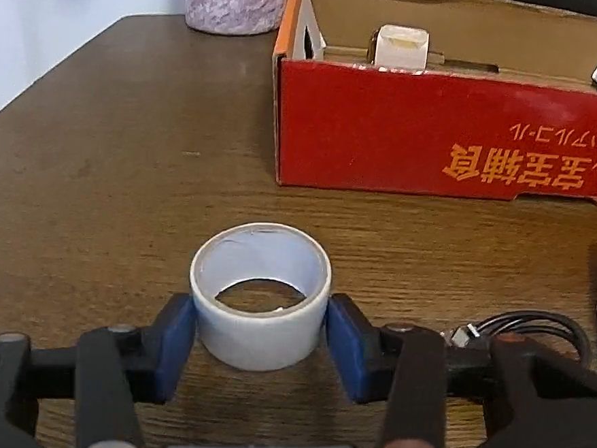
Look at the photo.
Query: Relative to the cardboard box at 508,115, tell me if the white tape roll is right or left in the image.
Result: left
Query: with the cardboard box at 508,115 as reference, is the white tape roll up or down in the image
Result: down
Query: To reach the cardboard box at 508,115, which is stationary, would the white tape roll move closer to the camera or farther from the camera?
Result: farther
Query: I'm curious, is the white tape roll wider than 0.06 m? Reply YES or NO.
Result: NO
